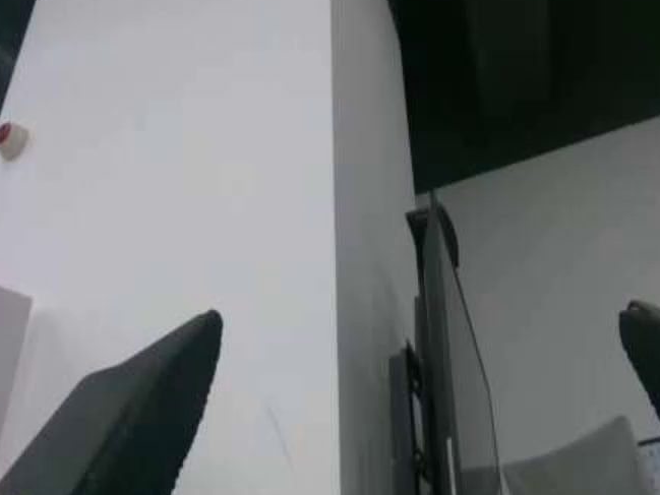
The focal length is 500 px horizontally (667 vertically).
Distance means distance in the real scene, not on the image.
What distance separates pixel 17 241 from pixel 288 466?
103.2cm

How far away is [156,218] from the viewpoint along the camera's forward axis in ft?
3.99

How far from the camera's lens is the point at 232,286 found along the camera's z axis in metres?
1.04

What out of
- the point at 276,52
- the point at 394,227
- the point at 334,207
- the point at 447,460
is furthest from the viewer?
the point at 394,227

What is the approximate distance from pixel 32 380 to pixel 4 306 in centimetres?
16.3

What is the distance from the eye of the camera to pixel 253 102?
119.2 centimetres

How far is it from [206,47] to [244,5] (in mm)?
129

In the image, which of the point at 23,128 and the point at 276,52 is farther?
the point at 23,128

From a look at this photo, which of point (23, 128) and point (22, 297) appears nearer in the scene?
point (22, 297)

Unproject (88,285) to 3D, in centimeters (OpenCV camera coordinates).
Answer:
(-57.8, 7.0, 125.7)

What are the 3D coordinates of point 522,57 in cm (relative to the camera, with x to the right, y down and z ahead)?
(84.1, -62.3, 210.8)

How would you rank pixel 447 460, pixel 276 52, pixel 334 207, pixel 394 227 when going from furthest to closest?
1. pixel 394 227
2. pixel 276 52
3. pixel 334 207
4. pixel 447 460

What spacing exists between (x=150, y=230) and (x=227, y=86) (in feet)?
1.05

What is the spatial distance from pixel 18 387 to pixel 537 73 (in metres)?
2.09

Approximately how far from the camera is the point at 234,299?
1.03 metres

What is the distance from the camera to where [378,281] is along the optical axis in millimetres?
1216

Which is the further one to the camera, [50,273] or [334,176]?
[50,273]

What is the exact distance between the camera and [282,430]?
35.30 inches

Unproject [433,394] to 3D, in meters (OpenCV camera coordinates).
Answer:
(0.170, 0.182, 0.792)

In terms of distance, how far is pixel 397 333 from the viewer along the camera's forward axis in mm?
1299

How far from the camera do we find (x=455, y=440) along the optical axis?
0.71m

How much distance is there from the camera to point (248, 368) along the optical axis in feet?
3.17

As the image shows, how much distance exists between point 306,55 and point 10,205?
3.239ft
